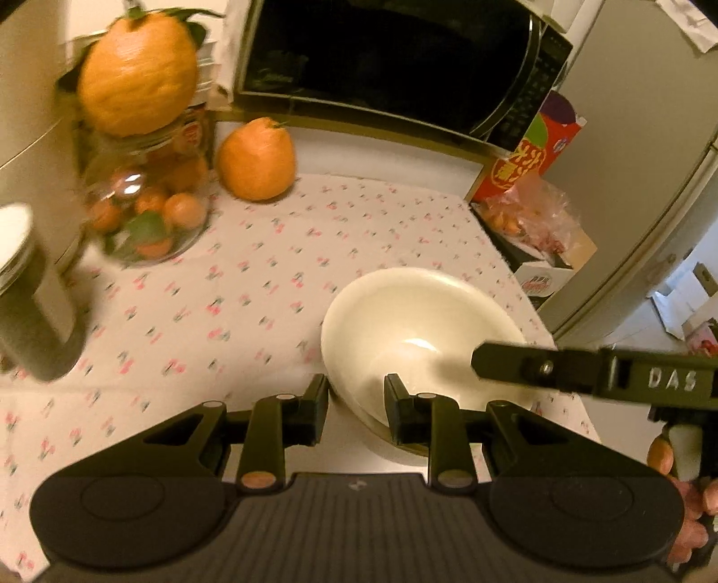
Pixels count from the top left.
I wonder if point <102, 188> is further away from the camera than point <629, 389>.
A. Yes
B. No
A.
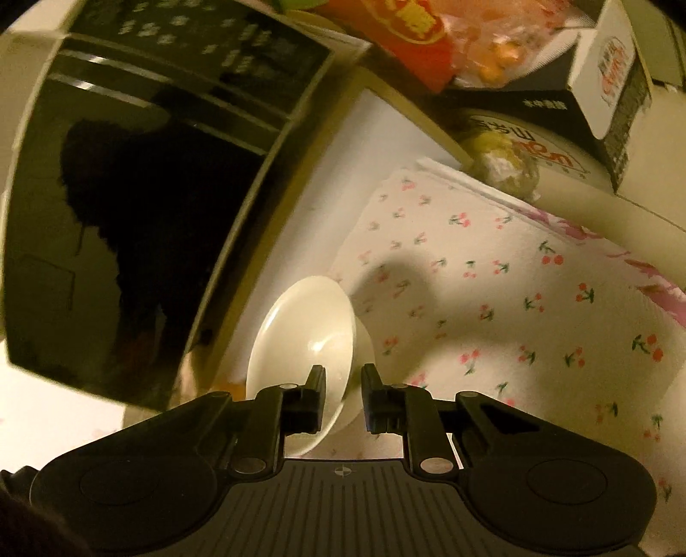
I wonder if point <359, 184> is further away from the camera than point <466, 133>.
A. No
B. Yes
A.
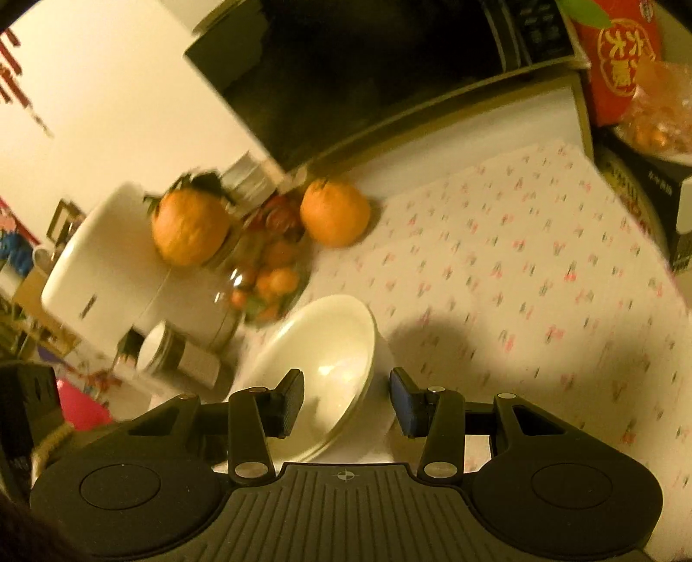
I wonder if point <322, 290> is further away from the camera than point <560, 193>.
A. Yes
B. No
A.
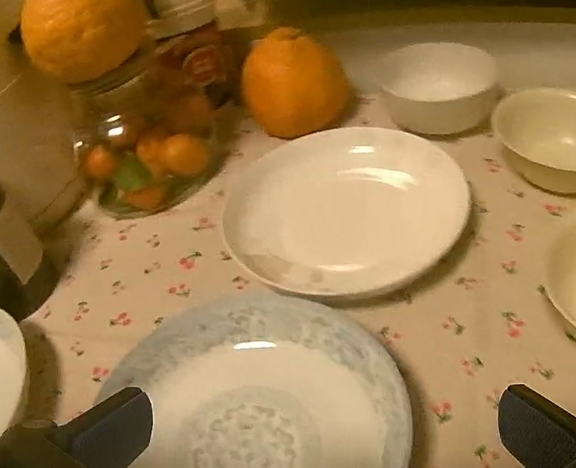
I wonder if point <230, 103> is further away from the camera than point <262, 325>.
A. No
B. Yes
B.
